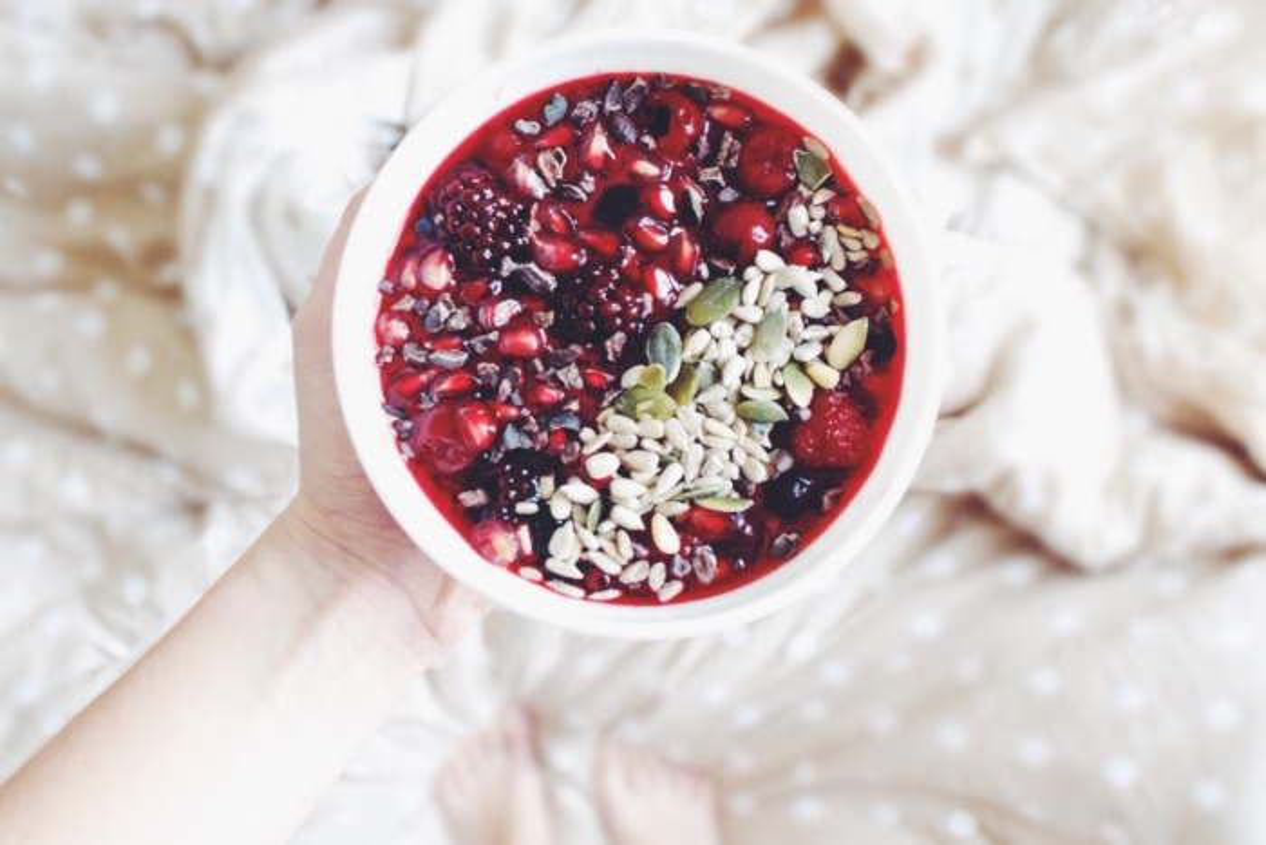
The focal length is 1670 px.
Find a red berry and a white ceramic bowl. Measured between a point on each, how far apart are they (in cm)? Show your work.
Red berry: at (832, 433), depth ≈ 40.3 cm
White ceramic bowl: at (393, 223), depth ≈ 40.4 cm
Offset across the image ≈ 11.8 cm
Depth offset = 40.4 − 40.3 = 0.1 cm
Straight-line distance = √(offset across the image² + depth offset²) = √(11.8² + 0.1²) = 11.8 cm
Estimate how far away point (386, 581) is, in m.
0.486
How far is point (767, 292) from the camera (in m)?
0.403
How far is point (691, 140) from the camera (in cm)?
40.6
